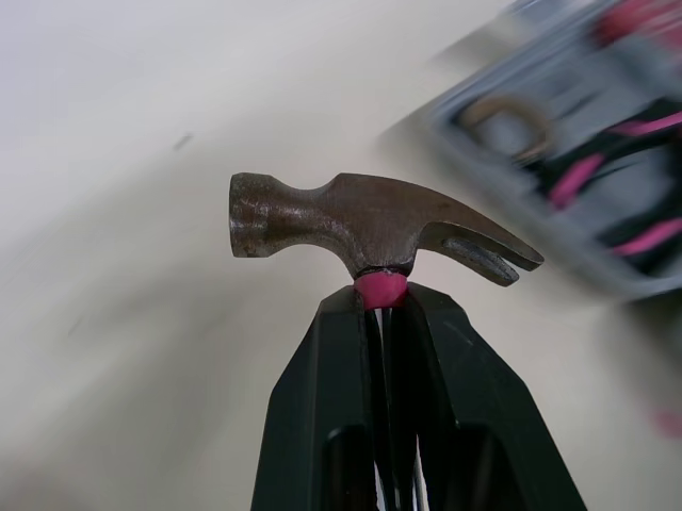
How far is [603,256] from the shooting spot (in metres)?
0.152

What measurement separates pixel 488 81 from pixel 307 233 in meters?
0.149

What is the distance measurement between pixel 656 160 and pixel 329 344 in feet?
0.610

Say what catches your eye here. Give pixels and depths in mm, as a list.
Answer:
- counter (137, 319): 164 mm
- open tool case (581, 160): 173 mm
- hammer (361, 226): 96 mm

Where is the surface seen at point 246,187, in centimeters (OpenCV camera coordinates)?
(-2.2, -1.6, 9.4)

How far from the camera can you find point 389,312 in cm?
8.8

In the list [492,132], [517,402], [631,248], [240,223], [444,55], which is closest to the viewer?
[517,402]

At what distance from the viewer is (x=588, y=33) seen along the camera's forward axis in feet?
0.715

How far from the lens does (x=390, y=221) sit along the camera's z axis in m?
0.097

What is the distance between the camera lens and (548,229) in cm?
16.5

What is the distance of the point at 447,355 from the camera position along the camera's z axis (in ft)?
0.219

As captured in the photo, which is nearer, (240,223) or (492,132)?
(240,223)

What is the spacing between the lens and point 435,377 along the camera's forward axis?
6.5 centimetres

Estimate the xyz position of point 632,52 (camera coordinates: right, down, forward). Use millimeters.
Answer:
(144, -104, 208)

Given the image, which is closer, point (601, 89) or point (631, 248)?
point (631, 248)

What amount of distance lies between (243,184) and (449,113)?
5.14 inches

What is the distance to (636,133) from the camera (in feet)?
0.585

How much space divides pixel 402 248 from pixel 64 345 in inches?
5.73
